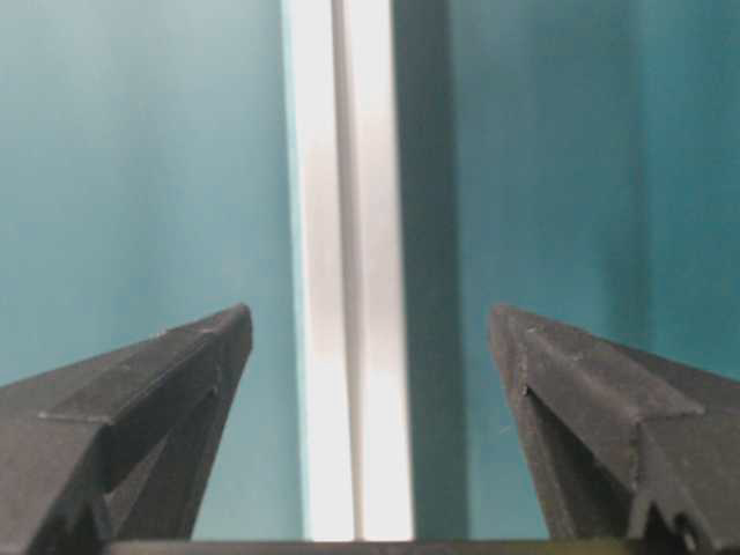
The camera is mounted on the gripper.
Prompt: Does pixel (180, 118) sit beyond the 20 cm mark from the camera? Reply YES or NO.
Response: YES

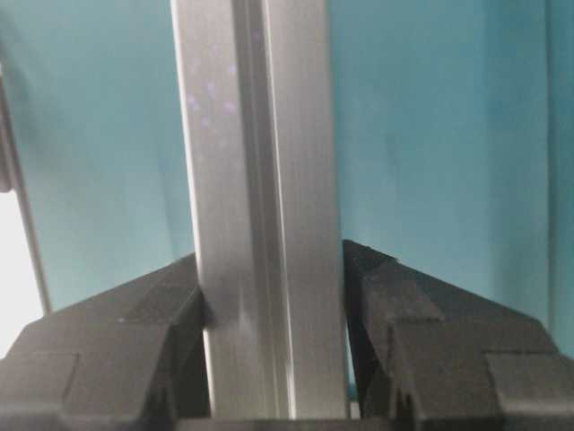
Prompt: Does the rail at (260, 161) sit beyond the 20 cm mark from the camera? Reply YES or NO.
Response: NO

